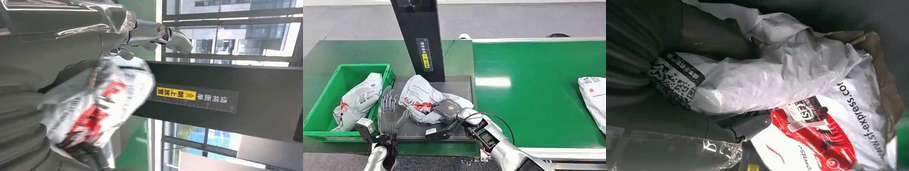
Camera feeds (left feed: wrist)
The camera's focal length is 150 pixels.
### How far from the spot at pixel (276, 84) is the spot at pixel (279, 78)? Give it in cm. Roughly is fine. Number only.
1

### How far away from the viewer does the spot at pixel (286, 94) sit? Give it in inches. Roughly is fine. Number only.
10

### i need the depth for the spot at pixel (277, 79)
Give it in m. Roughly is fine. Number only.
0.26

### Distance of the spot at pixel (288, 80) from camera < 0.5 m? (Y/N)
Y

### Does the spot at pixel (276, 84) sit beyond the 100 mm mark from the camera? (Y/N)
Y

